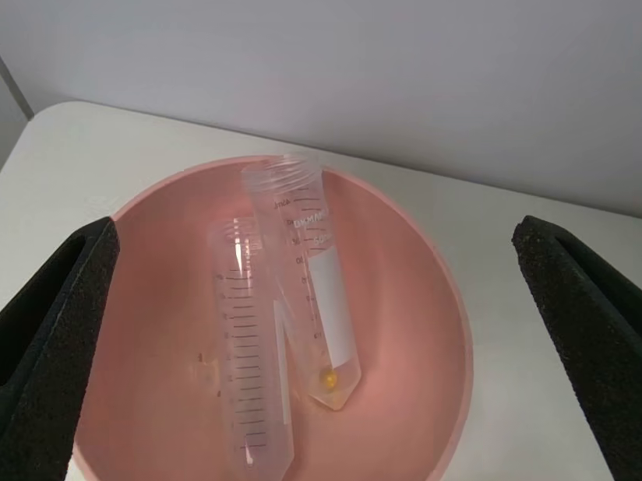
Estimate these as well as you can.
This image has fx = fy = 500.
Prompt: Of pixel (490, 320) and the white strip at (333, 310), which lies nearer to the camera?
1) the white strip at (333, 310)
2) pixel (490, 320)
Response: 1

Prompt: Please tell me the depth of the bowl at (407, 323) as seen from the camera.
1) 15.2 cm
2) 30.2 cm
3) 21.5 cm
4) 10.8 cm
Response: 3

Prompt: How far is pixel (330, 442) from me, looking through this camera?
1) 34.0 cm
2) 21.9 cm
Response: 2

Prompt: Tell me the distance from the viewpoint to pixel (514, 207).
1) 76.9 cm
2) 48.7 cm
3) 30.9 cm
4) 19.6 cm
Response: 3

Prompt: Find the depth of pixel (139, 461).
1) 5.0 cm
2) 2.6 cm
3) 9.5 cm
4) 18.2 cm
Response: 4

Prompt: Find the distance between the white strip at (333, 310) and the bowl at (407, 323).
1) 1.6 cm
2) 0.8 cm
3) 3.4 cm
Response: 3

Prompt: In this image, is pixel (104, 67) over 40 cm away from the camera?
1) No
2) Yes
Response: 1

Prompt: Using depth, how far is pixel (514, 207) from pixel (104, 67)?
1) 25.0 cm
2) 6.5 cm
3) 12.7 cm
4) 3.3 cm
Response: 1

